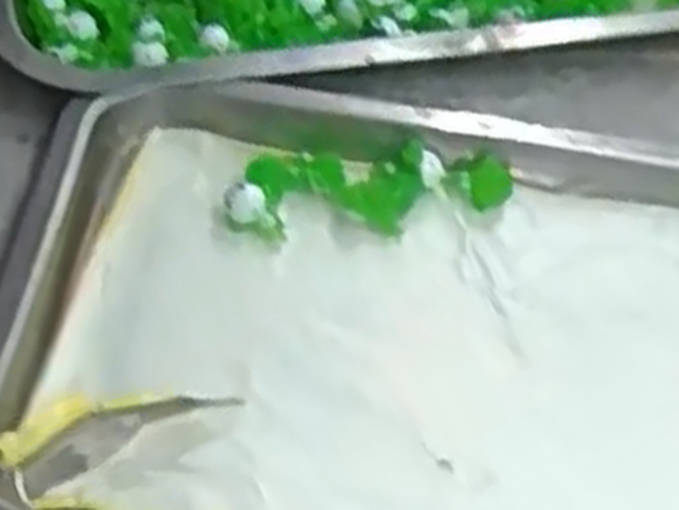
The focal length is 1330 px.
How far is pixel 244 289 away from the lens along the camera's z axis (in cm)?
46.4

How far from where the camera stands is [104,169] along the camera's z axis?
0.495m

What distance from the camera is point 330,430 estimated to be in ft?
1.409

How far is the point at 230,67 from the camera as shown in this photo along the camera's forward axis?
51.8 centimetres

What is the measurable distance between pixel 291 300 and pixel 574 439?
0.106 meters

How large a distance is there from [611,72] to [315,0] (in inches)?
5.05

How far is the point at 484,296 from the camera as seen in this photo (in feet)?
1.575

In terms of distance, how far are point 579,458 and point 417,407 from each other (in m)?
0.055

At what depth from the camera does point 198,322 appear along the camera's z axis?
17.72 inches

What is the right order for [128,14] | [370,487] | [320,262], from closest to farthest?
[370,487] → [320,262] → [128,14]

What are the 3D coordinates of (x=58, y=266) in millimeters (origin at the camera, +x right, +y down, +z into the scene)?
(-95, 4, 448)

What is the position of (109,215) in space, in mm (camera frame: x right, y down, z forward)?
(-84, -15, 480)

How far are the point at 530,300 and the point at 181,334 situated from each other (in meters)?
0.128

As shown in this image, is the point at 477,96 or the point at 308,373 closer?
the point at 308,373

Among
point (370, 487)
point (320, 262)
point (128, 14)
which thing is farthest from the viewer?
point (128, 14)

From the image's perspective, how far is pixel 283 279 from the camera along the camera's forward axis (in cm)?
46.7

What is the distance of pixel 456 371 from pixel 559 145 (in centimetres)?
10.8

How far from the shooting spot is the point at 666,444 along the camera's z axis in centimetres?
44.5

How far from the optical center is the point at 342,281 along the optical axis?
1.541ft

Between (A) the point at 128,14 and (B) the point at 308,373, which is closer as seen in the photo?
(B) the point at 308,373

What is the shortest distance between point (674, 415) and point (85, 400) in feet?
0.644

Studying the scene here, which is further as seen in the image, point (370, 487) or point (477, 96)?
point (477, 96)

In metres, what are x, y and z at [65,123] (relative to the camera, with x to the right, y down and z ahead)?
(-0.103, -0.050, 0.496)
